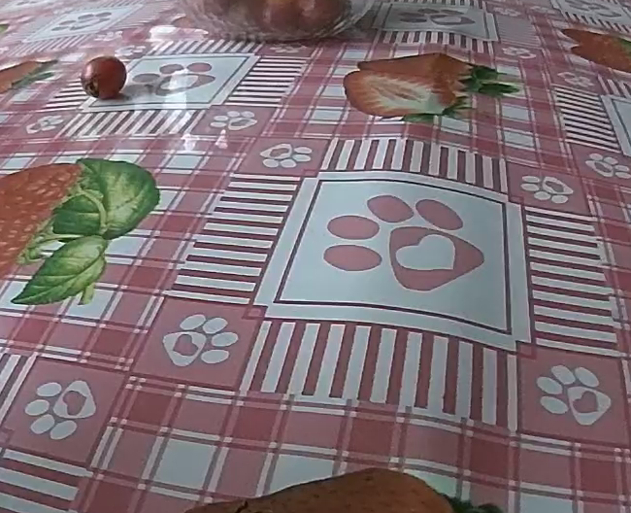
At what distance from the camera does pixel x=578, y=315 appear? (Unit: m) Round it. 0.16 m.
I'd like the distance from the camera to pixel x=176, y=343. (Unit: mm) 154 mm.
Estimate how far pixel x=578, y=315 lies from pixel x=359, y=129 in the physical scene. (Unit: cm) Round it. 12 cm.
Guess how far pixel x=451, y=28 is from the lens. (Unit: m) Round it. 0.35 m.
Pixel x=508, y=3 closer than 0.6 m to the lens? Yes.
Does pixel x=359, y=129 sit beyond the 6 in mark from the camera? Yes.
